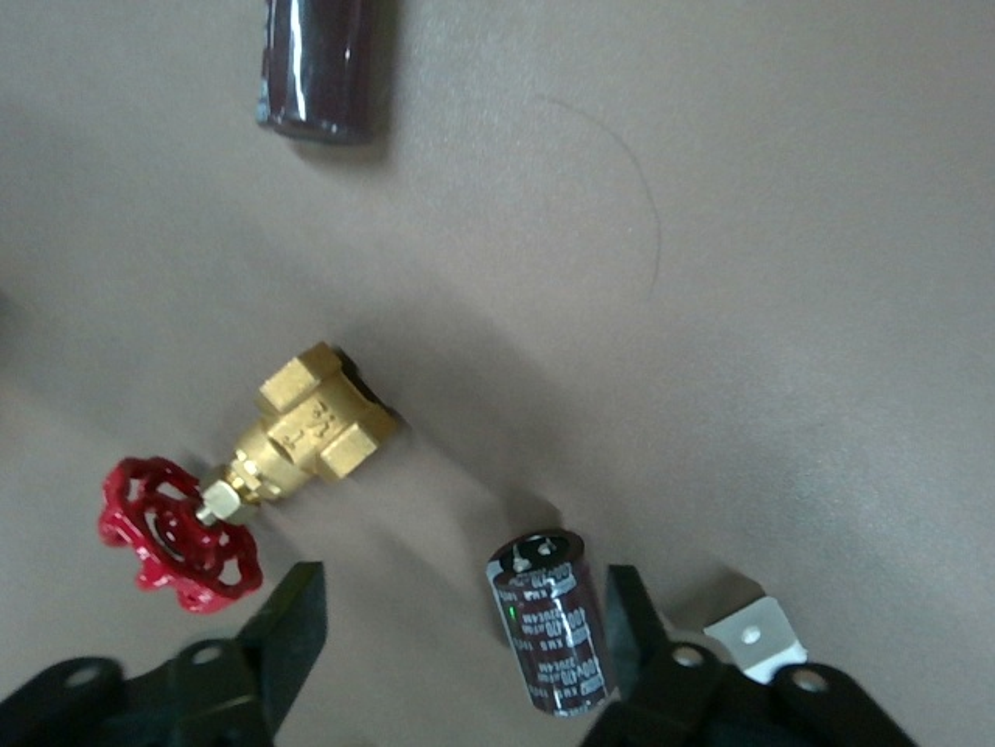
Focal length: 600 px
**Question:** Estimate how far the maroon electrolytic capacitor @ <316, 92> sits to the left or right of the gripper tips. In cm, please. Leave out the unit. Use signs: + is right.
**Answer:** -3.5

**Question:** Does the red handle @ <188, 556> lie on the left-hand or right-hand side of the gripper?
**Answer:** left

